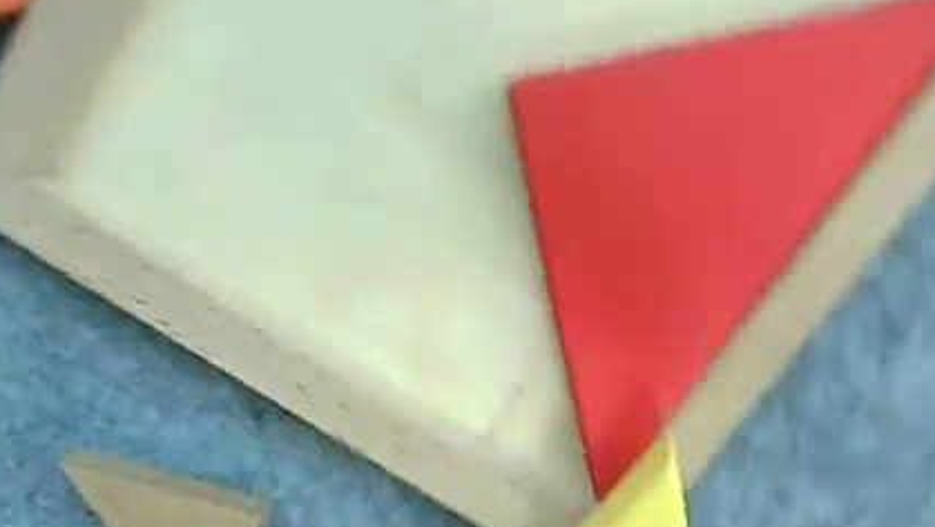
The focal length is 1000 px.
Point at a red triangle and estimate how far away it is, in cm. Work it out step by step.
Location: (686, 168)
Edges: (578, 67), (805, 242)
Apparent size = sqrt((805 - 578)**2 + (242 - 67)**2) = 287 px
Physical size ~ 4.1 cm
Depth = focal length * physical size / apparent size = 1000 * 4.1 / 287 = 14.3 cm
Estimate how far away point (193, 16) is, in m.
0.147
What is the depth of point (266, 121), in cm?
15.1
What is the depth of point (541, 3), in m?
0.145
